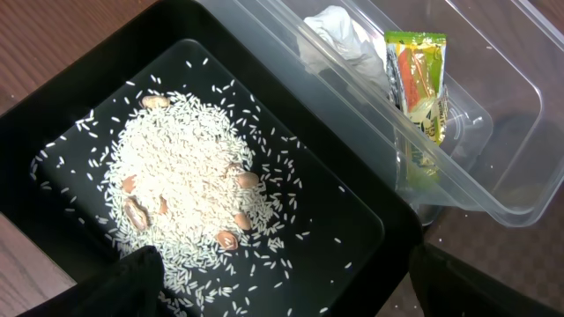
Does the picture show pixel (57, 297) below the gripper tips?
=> Yes.
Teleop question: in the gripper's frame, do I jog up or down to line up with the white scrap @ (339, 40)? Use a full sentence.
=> To aim directly at the white scrap @ (339, 40), the end effector must shift, in its own frame, up.
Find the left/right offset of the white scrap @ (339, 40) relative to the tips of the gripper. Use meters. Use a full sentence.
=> Compared with the fingertips, the white scrap @ (339, 40) sits off to the side by 0.046 m to the right.
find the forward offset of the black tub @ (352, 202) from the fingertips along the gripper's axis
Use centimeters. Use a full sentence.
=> Along the gripper's pointing direction, the black tub @ (352, 202) lies ahead of the fingertips by 13.6 cm.
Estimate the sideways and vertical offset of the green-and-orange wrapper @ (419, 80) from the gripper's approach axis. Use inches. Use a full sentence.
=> To line the gripper up with the green-and-orange wrapper @ (419, 80) in its own frame, it should move 4.6 in to the right and 1.0 in up.
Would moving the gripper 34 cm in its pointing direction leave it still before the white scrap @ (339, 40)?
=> no
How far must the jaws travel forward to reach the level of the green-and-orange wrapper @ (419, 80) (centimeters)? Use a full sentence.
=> In the gripper's forward direction, the gap from the tips to the green-and-orange wrapper @ (419, 80) measures 18.1 cm.
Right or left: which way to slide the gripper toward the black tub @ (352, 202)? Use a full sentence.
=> The black tub @ (352, 202) lies to the gripper's right.
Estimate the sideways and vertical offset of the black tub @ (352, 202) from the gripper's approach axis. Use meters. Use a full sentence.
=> Aligning the claw with the black tub @ (352, 202) in the end effector's frame takes 0.060 m to the right and 0.071 m down.
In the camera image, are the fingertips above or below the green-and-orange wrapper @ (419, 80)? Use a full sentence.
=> The fingertips appear below the green-and-orange wrapper @ (419, 80) in the camera image.
